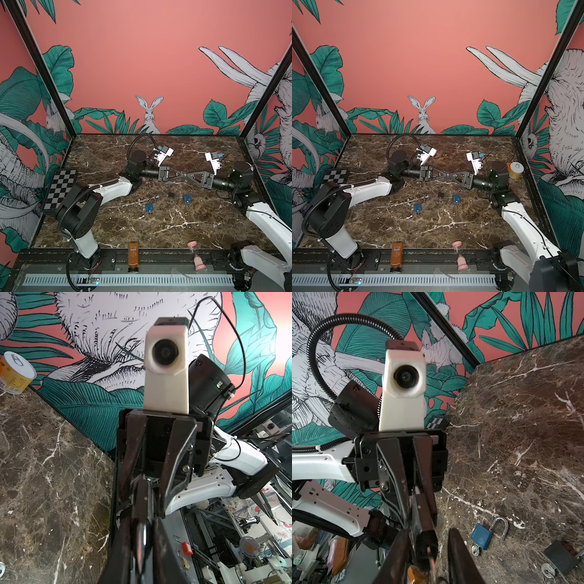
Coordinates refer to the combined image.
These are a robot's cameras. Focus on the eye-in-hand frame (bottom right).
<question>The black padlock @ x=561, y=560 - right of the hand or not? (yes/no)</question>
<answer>yes</answer>
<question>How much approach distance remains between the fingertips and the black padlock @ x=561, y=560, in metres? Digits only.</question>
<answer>0.073</answer>
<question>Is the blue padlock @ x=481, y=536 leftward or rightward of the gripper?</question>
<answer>right</answer>
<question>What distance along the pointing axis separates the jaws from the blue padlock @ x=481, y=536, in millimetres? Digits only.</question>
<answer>157</answer>
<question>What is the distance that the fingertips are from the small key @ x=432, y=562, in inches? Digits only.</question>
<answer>0.6</answer>
